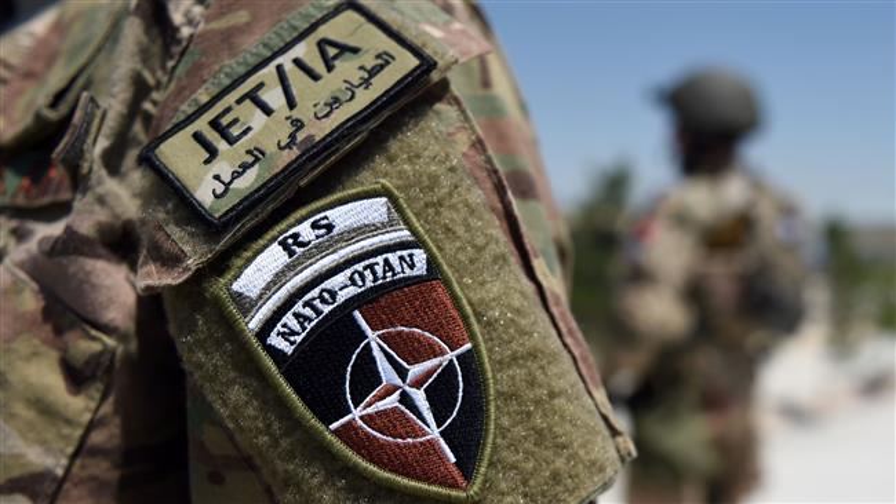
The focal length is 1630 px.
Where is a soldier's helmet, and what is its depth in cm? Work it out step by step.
Position in the image: (713, 103)
Edge pixels: (660, 91), (758, 113)
Span in the image = sqrt((758 - 660)^2 + (113 - 91)^2) = 100 px
Physical span: about 26.0 cm
Depth = focal length * physical span / span in the image = 1630 * 26.0 / 100 = 423.8 cm
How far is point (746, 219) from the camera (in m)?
3.894
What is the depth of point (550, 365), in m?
1.802
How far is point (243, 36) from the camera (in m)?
1.833
